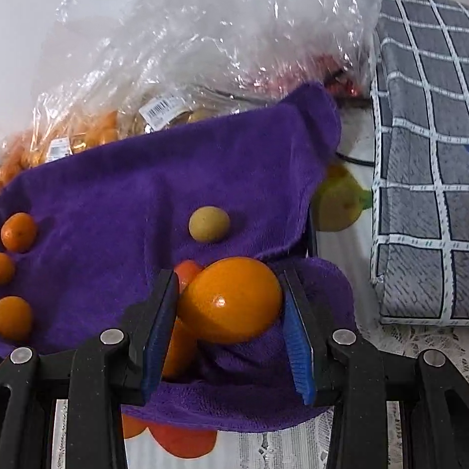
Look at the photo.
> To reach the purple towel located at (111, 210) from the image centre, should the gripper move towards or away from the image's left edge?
Towards
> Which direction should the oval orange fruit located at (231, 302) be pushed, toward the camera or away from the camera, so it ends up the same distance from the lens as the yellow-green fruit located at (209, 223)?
Away from the camera
